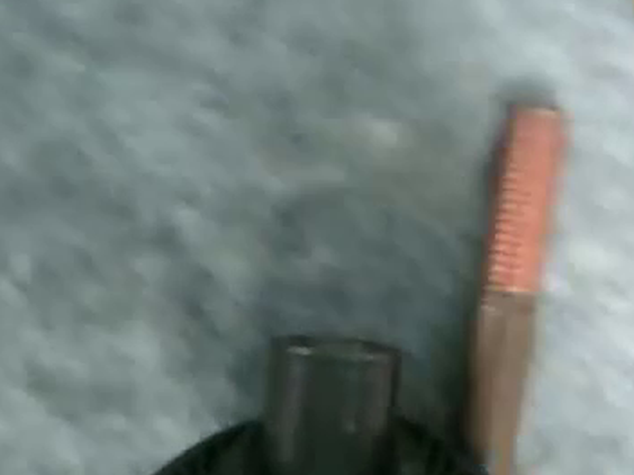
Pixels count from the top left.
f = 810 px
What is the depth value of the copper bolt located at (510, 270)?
I'd estimate 11.6 centimetres.
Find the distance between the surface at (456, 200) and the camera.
Estimated at 12.3 centimetres.
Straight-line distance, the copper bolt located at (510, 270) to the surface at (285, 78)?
The distance is about 4.4 centimetres.
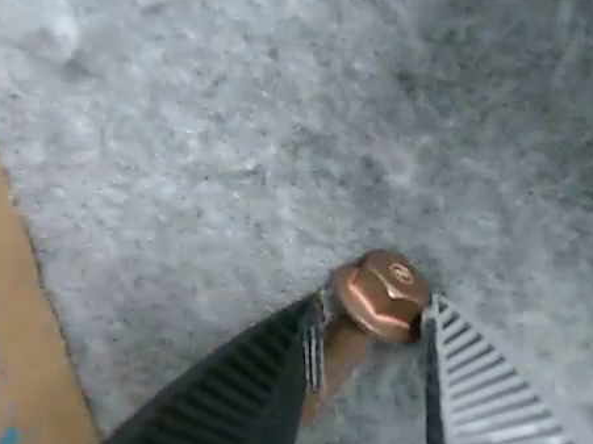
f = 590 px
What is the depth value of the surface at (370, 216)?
I'd estimate 11.9 centimetres.
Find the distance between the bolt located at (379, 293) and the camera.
Estimated at 11.3 centimetres.
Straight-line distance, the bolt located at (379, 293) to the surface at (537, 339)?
The distance is about 4.1 centimetres.
